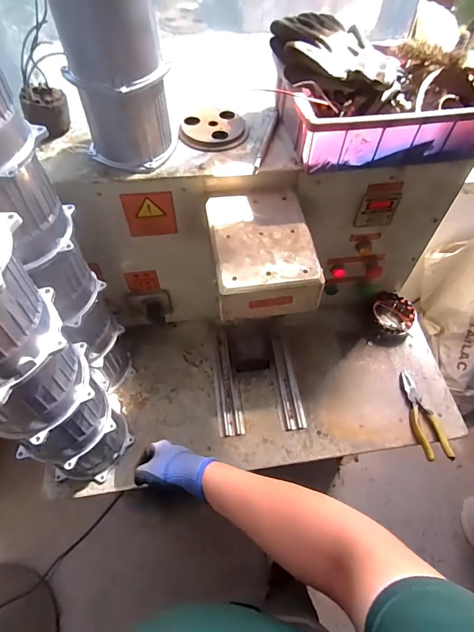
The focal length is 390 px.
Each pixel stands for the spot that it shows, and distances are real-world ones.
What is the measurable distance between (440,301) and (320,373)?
839mm

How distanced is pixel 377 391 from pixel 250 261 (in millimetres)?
487

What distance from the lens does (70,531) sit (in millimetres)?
1382

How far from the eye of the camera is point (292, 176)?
0.634 meters

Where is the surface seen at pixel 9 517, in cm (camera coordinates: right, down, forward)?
(-79.5, 70.3, 140.7)

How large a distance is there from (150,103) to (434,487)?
1.508 meters

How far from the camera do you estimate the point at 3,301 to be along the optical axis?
0.367 m

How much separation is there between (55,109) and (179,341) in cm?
51.3

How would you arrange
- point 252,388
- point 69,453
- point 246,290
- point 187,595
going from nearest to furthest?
point 246,290, point 69,453, point 252,388, point 187,595

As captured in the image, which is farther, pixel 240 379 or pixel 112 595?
pixel 112 595

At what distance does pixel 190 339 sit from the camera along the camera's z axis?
36.16 inches

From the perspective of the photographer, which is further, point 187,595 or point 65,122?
point 187,595

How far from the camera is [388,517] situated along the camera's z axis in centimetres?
149.3

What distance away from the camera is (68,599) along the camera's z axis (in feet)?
4.306

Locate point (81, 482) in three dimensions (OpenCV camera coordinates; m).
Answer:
(-0.292, 0.313, 0.750)

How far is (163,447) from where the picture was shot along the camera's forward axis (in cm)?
63.5

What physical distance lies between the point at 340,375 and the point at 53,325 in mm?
616

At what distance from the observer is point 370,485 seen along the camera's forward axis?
1.517 m

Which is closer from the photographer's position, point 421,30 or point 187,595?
point 421,30

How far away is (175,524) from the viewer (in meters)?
1.425

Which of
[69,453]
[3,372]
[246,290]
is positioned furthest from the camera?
[69,453]

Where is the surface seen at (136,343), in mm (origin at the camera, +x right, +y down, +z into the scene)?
(-233, 63, 913)

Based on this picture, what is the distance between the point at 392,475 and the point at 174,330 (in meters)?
1.096
